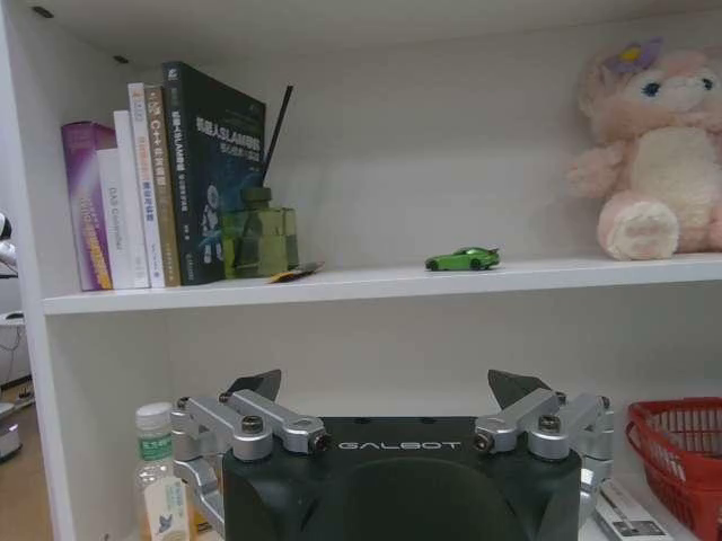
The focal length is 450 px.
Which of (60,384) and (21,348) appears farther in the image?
(21,348)

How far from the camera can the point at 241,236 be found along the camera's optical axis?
57.7 cm

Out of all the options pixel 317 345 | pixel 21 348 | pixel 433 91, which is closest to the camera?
pixel 433 91

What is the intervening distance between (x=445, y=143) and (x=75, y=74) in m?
0.501

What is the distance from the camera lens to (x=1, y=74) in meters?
0.467

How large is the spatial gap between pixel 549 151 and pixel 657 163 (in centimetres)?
15.3

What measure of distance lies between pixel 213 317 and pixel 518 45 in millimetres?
622

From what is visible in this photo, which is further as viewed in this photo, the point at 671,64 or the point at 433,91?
the point at 433,91

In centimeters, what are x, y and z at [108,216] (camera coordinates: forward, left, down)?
(53.4, 30.8, -7.3)

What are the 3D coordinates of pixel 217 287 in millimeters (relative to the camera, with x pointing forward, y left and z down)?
(482, 159, 12)

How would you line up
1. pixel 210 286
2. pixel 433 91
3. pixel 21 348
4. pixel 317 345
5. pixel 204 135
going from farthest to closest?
pixel 21 348 > pixel 317 345 > pixel 433 91 > pixel 204 135 > pixel 210 286

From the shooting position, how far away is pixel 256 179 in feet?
2.201

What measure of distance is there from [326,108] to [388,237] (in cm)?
21.6

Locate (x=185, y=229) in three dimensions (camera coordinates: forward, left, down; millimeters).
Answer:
(518, 208, -56)

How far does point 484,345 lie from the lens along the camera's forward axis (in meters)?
0.684

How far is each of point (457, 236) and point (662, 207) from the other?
0.277 m

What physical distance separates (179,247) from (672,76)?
0.616m

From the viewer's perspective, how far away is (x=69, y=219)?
1.761 ft

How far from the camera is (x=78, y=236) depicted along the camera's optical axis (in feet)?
1.778

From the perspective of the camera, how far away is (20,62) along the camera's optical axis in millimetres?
481

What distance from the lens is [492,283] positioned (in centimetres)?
43.7

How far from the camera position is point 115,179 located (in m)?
0.528

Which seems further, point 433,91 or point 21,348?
point 21,348
